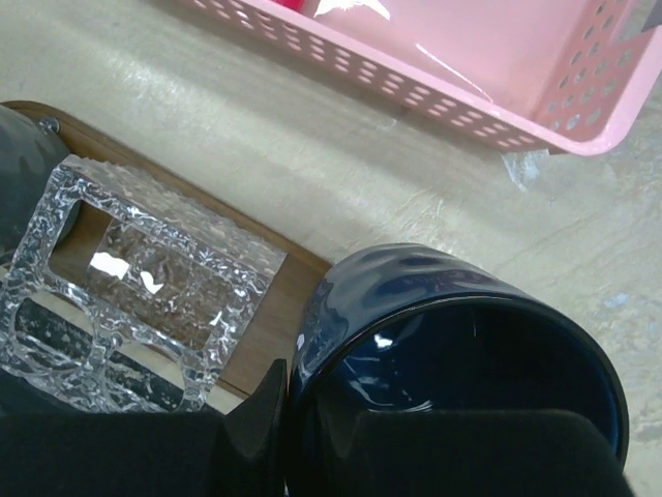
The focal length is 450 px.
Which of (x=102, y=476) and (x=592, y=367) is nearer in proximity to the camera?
(x=102, y=476)

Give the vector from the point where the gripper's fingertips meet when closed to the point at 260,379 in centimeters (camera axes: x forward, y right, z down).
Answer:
(13.5, -3.5, 4.5)

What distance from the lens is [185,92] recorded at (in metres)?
0.28

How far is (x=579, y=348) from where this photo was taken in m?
0.12

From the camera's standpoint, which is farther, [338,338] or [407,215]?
[407,215]

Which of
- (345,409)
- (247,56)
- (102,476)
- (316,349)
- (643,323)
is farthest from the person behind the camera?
(643,323)

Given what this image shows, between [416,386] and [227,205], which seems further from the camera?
[227,205]

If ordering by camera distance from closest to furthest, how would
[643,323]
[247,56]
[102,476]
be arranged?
[102,476] → [247,56] → [643,323]

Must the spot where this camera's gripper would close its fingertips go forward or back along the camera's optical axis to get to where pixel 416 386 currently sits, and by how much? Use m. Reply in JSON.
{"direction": "forward", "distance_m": 0.036}

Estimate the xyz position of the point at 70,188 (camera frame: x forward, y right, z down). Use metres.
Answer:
(0.178, -0.107, -0.024)

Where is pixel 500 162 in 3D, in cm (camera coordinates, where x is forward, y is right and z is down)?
(29.2, 10.8, -5.5)

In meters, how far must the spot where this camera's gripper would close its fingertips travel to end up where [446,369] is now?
0.07

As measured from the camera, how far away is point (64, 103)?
0.913 feet

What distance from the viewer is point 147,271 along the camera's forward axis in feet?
0.87

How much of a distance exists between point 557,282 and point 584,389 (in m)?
0.19

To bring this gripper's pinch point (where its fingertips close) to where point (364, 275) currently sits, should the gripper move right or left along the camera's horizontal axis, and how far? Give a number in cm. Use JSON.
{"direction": "right", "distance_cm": 2.0}

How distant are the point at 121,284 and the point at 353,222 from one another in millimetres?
149

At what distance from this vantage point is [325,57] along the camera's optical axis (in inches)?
9.63

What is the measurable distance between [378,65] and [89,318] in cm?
17.0

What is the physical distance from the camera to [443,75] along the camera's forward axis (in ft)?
0.92

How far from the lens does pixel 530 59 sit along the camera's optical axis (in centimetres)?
28.2

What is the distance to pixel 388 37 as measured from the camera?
0.912 ft

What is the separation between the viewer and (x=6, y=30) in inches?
10.72

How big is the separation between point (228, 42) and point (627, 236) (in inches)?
11.21

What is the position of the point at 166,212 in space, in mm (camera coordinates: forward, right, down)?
(190, -71, -15)

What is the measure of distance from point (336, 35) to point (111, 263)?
0.18 meters

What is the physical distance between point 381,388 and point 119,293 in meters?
0.17
